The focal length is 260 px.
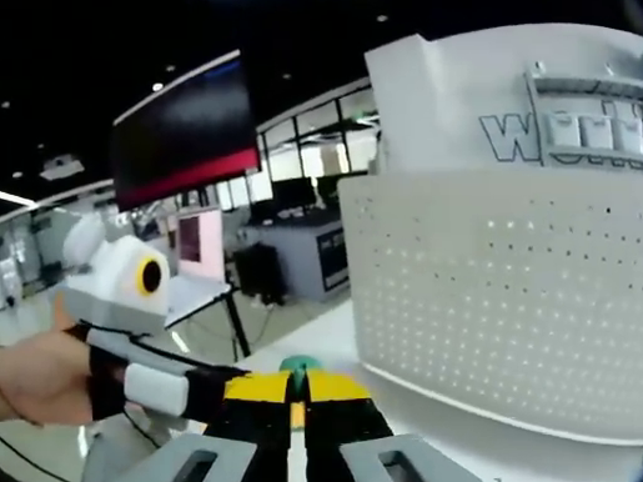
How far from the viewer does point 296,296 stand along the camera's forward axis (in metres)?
2.751

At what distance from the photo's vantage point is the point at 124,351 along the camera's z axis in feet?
0.324

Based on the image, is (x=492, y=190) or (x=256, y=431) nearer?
(x=256, y=431)

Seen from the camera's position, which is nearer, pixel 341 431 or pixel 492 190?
pixel 341 431

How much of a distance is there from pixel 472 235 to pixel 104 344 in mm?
362

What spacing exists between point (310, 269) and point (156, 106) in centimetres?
208.6

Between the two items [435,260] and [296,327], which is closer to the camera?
[435,260]

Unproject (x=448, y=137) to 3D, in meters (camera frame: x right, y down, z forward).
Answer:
(1.279, -1.017, 2.275)

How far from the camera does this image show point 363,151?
3.824 meters

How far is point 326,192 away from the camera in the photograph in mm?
4013

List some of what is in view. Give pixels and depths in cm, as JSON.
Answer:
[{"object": "dark screen", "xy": [186, 126], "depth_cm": 61.0}, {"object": "white sign board", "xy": [480, 103], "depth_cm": 203.7}]

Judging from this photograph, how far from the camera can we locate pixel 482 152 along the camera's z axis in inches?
86.88

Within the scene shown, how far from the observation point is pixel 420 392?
396 mm

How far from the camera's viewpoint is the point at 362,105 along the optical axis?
11.768 feet

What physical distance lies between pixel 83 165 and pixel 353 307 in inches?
222.06

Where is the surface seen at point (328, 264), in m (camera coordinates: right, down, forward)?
(0.074, 0.226, 2.590)

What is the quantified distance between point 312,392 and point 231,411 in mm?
30

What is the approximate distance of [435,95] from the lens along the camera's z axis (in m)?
2.190
